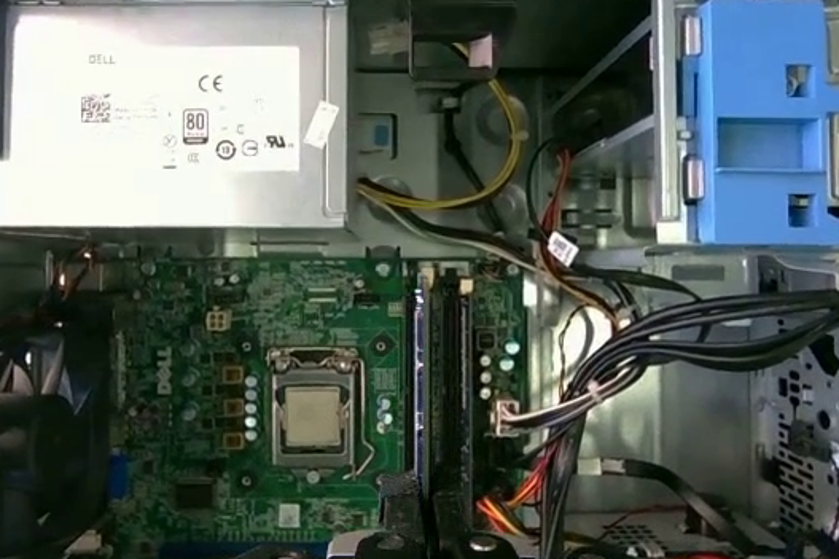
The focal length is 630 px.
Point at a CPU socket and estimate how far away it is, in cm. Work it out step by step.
Pixel: (312, 379)
Edge pixels: (314, 349), (318, 467)
Apparent span = sqrt((318 - 314)^2 + (467 - 349)^2) = 118 px
Actual span: about 6.4 cm
Depth = focal length * actual span / apparent span = 630 * 6.4 / 118 = 34.2 cm
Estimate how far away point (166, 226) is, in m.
0.21
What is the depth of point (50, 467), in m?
0.25
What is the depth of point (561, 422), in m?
0.30
